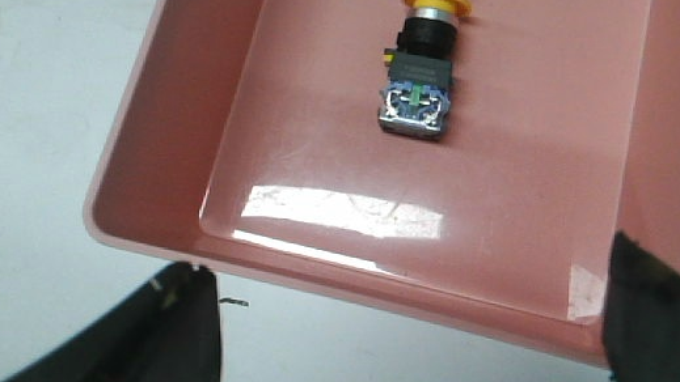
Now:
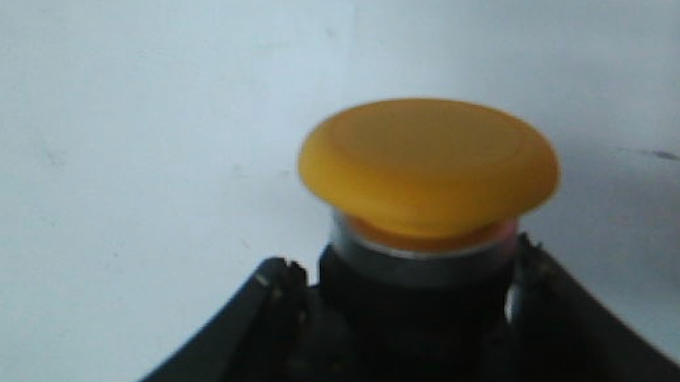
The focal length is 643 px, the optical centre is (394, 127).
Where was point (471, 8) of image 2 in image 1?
[92, 52]
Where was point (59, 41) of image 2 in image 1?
out of view
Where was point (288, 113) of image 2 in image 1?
out of view
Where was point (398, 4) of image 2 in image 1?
[47, 44]
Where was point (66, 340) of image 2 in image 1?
out of view
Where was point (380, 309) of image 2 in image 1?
moved
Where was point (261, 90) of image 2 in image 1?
out of view
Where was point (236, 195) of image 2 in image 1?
out of view
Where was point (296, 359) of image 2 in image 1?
on the gripper
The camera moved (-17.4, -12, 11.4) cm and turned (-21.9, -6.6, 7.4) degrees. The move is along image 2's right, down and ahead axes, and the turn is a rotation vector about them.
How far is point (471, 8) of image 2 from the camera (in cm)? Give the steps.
Match in image 1: (92, 52)
Lens distortion: small
Without the rotation = (92, 52) rotated by (21.9, 6.6, -7.4) degrees = (126, -171)
Disparity in x = 126 - 471 = -345 px
Pixels from centre = 126 - 394 = -268 px
Depth = (focal length * move right - pixels from centre * move ahead) / disparity = (643 * (-17.4) - (-268) * 11.4) / (-345) = (-11188.2 - (-3055.2)) / (-345) = -8133 / (-345) = 23.6 cm
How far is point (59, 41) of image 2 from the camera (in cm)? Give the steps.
Match in image 1: out of view, so can't triangulate
Depth by eye: about 26.4 cm
